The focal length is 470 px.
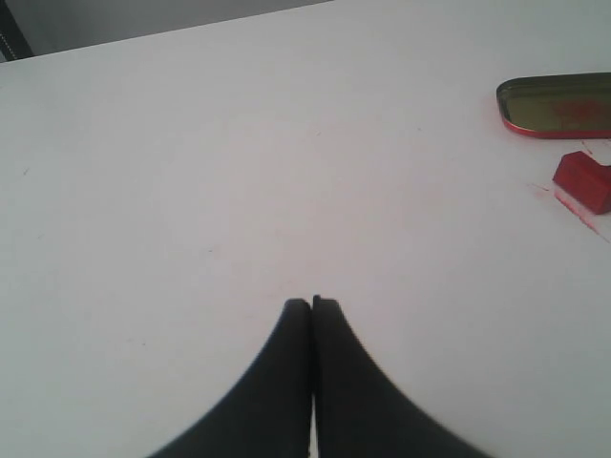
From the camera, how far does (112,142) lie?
433 millimetres

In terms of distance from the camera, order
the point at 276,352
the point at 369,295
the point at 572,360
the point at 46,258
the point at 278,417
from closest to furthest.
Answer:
the point at 278,417 < the point at 276,352 < the point at 572,360 < the point at 369,295 < the point at 46,258

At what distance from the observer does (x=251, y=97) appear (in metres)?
0.465

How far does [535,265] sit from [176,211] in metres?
0.239

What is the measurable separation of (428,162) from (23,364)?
289 millimetres

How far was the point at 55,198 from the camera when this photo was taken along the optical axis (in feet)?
1.237

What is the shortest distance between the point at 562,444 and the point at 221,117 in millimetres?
358

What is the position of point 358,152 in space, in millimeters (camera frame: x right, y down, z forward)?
(44, -44, 373)

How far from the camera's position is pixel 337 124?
0.407 meters

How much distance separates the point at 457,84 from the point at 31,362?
391 millimetres

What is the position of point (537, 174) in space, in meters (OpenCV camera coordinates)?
(0.161, -0.023, 0.327)

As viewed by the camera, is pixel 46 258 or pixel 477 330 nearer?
pixel 477 330

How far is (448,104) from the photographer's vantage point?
1.340ft

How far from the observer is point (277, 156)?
383 mm

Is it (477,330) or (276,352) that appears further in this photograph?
(477,330)

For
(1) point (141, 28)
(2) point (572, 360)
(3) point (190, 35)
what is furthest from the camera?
(1) point (141, 28)

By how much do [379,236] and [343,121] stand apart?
0.145 metres

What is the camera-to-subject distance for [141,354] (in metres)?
0.256

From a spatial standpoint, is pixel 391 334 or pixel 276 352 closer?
pixel 276 352

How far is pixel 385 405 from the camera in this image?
2.80 inches

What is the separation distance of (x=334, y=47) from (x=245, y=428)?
50.7cm

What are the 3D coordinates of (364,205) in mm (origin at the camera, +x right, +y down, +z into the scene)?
(42, -1, 324)

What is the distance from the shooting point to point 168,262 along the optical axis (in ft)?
1.005
